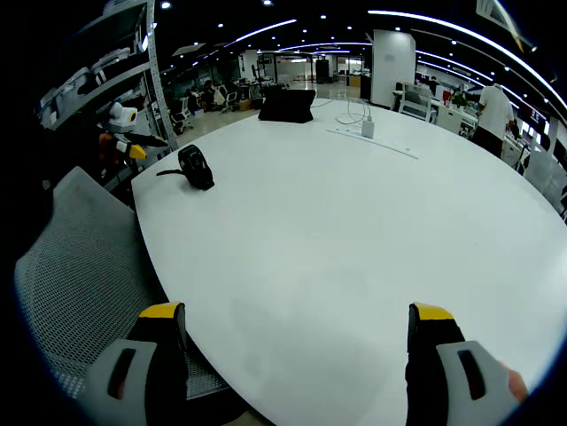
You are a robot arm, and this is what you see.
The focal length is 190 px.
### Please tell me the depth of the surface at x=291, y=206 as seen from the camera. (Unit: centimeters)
30.4

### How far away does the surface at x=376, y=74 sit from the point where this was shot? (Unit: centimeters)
372.0

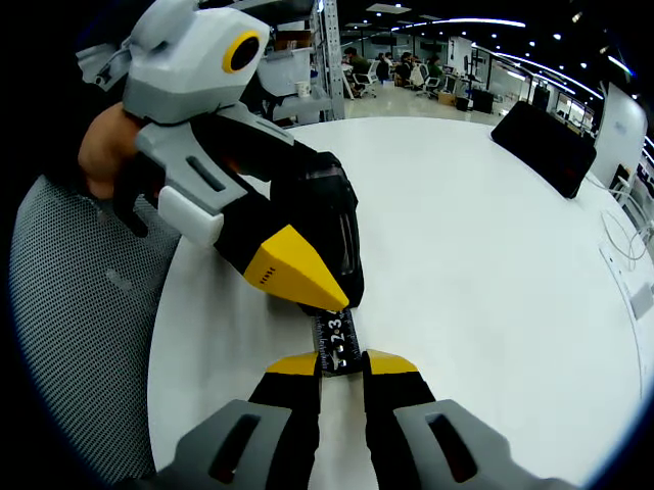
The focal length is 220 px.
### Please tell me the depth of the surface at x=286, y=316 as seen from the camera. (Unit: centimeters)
14.5

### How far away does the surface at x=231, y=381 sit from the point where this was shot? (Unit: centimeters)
11.4

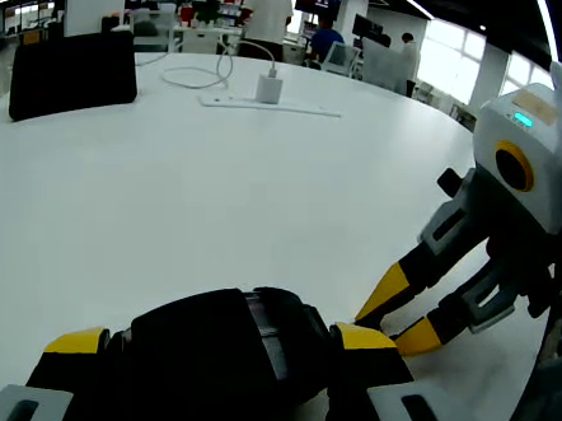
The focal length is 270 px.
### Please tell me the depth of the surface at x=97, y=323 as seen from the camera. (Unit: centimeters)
12.2

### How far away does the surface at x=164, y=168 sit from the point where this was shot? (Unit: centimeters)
25.5

